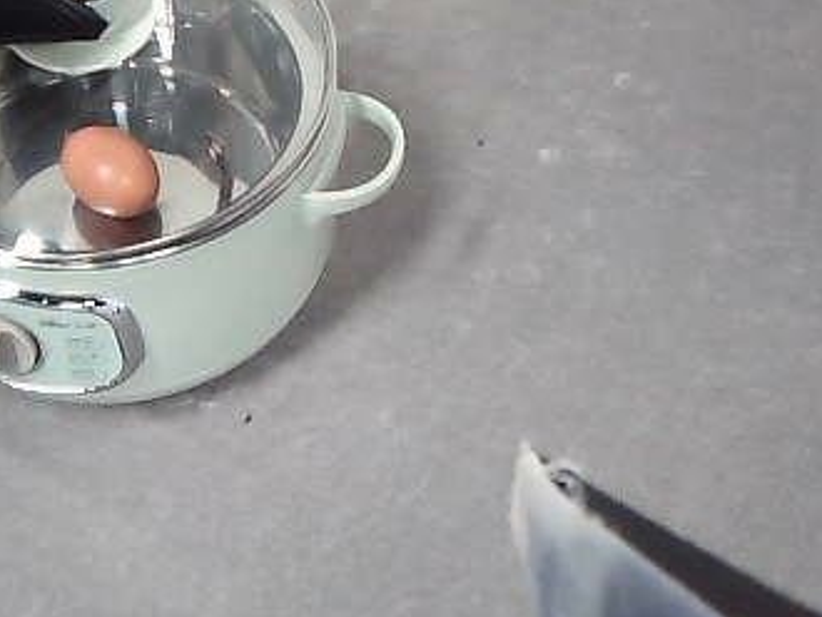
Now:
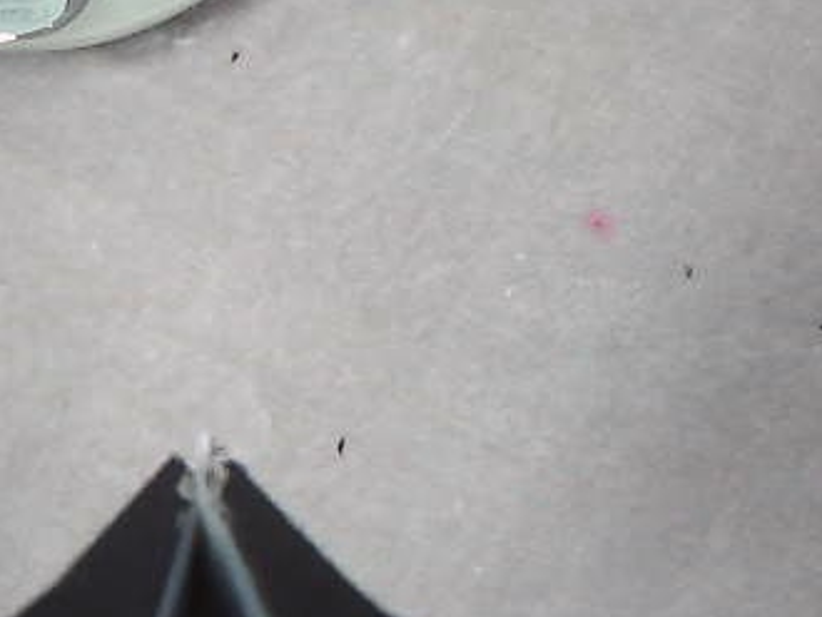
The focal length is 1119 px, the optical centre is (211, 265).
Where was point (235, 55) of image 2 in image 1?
[248, 417]
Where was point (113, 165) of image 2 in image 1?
[143, 499]
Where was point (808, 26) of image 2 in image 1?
[706, 427]
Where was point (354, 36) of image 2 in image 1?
[344, 409]
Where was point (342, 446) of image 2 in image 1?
out of view
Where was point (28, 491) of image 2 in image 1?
out of view
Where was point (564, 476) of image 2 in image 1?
out of view
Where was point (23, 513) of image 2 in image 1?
out of view
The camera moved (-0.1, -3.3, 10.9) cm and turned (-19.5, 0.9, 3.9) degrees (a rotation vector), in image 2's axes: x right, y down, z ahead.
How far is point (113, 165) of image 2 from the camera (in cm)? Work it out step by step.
Match in image 1: (143, 499)
Lens distortion: small
Without the rotation = (143, 499) rotated by (19.5, -0.9, -3.9) degrees = (129, 119)
Parallax in y = 119 - 165 = -46 px
Pixels from centre = 119 - 265 = -146 px
Depth = (focal length * move down - pixels from centre * move ahead) / parallax = (1119 * (-3.3) - (-146) * 10.9) / (-46) = (-3692.7 - (-1591.4)) / (-46) = -2101.3 / (-46) = 45.7 cm
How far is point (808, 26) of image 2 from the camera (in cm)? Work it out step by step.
Match in image 1: (706, 427)
Lens distortion: small
Without the rotation = (706, 427) rotated by (19.5, -0.9, -3.9) degrees = (689, 8)
Parallax in x = 689 - 808 = -119 px
Pixels from centre = 689 - 211 = 478 px
Depth = (focal length * move right - pixels from centre * move ahead) / parallax = (1119 * (-0.1) - 478 * 10.9) / (-119) = (-111.9 - 5210.2) / (-119) = -5322.1 / (-119) = 44.7 cm
